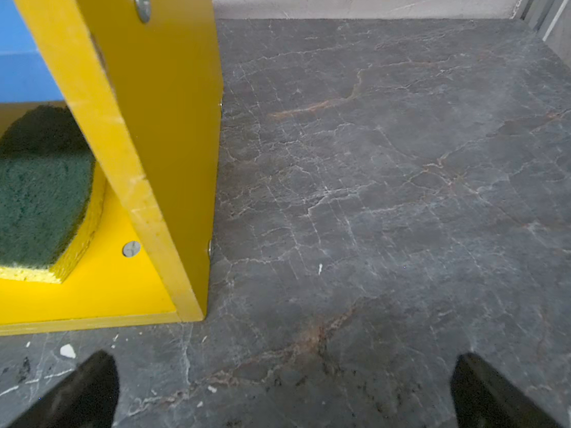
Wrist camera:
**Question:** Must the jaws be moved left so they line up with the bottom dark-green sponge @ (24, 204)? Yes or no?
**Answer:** Yes.

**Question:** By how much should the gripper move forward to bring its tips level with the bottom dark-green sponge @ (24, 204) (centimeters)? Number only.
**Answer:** 9.8

